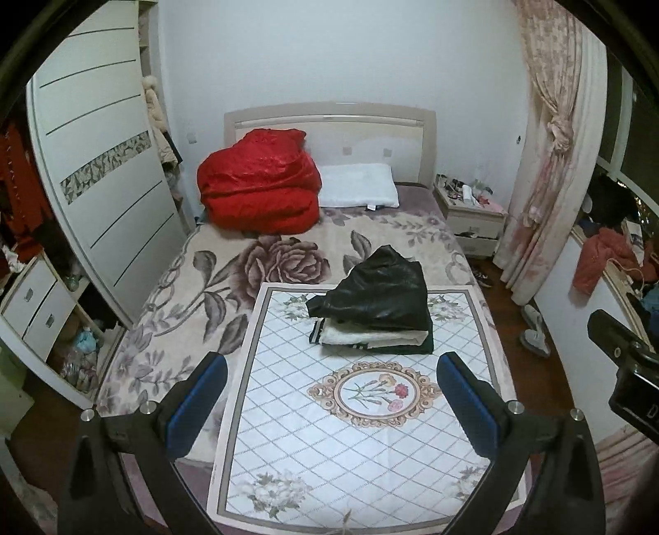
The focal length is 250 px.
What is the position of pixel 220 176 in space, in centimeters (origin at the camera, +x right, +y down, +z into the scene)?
(-50.8, -42.7, 104.6)

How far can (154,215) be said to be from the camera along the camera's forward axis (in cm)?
129.7

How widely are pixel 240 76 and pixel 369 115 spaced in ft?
2.839

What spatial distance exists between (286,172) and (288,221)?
0.761 feet

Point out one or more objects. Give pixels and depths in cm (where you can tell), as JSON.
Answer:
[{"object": "headboard", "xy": [329, 124], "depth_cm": 138.1}, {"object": "bed", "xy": [173, 288], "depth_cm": 89.7}, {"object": "patterned mat", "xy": [363, 411], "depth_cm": 59.1}, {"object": "wardrobe", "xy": [102, 164]}]

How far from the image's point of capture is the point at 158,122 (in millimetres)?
1183

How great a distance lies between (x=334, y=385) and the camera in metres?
0.635

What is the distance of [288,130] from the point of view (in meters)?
1.342

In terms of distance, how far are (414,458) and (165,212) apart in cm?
182.9

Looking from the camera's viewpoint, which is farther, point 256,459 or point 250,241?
point 250,241

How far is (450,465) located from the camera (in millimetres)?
463

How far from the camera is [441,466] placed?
1.524 feet

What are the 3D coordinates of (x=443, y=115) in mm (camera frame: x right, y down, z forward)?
(746, -1009, 1316)

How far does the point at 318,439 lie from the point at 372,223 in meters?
1.025

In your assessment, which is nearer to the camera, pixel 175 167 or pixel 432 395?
pixel 432 395

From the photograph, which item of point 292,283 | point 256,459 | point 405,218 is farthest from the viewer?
point 405,218

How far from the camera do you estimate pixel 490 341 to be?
76.0cm

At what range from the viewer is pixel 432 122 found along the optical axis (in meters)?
1.341
